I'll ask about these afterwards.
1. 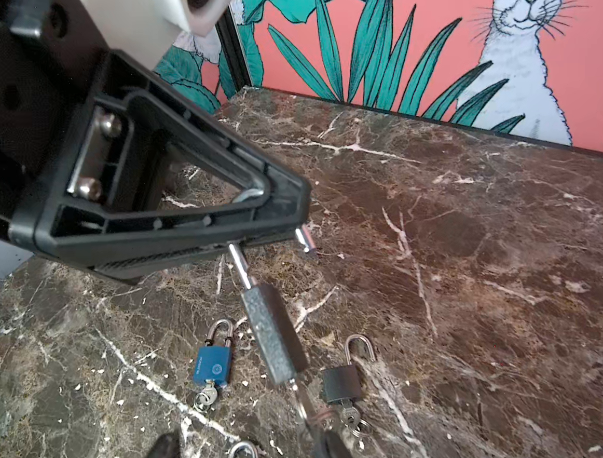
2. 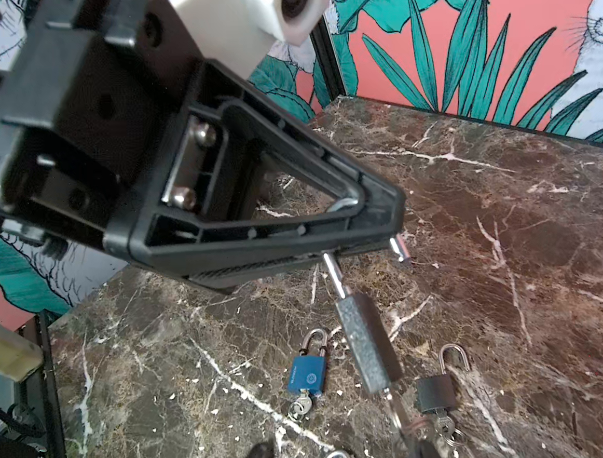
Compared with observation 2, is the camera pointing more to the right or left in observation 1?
Right.
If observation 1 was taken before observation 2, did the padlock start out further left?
Yes.
